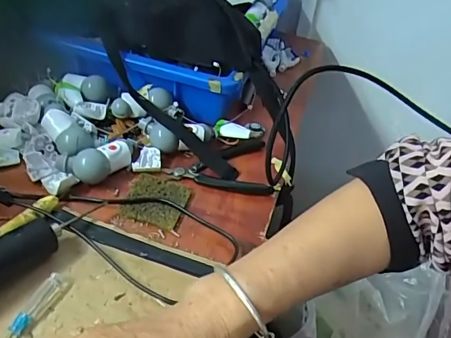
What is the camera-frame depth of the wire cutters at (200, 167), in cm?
49.6
